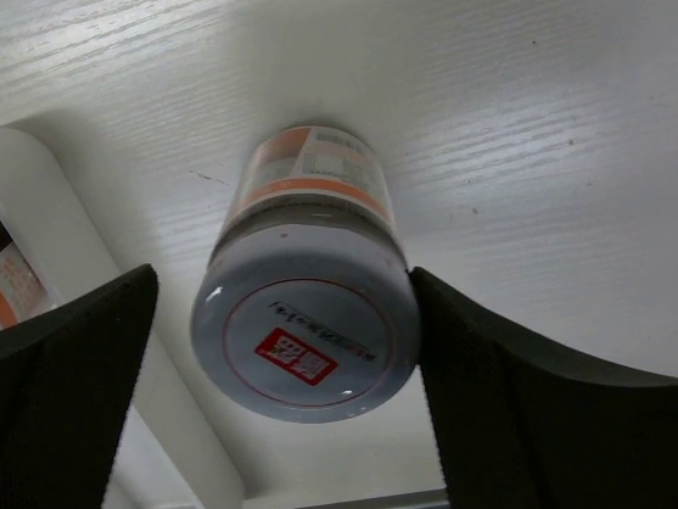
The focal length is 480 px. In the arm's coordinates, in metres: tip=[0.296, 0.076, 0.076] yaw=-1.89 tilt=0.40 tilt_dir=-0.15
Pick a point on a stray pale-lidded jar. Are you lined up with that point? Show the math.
Stray pale-lidded jar: pixel (307, 335)
Spot straight below the gripper: (280, 277)
Gap right in the picture ≈ 0.010 m
Gap up in the picture ≈ 0.007 m (measured parallel to the ground, though from here the point appears below the landing spot)
Picture right, in the arm's axes = (cos(yaw), sin(yaw)) = (cos(-1.89), sin(-1.89)) = (-0.314, -0.949)
Picture up, in the arm's axes = (-sin(yaw), cos(yaw)) = (0.949, -0.314)
Move = gap right * picture right + gap up * picture up = 0.010 * (-0.314, -0.949) + 0.007 * (0.949, -0.314) = (0.004, -0.012) m
New position = tip + move = (0.296, 0.076) + (0.004, -0.012) = (0.300, 0.064) m
Distance to move = sqrt(0.004^2 + (-0.012)^2) = 0.013 m
Lined up (within 0.02 m)? 0.013 < 0.02, so yes
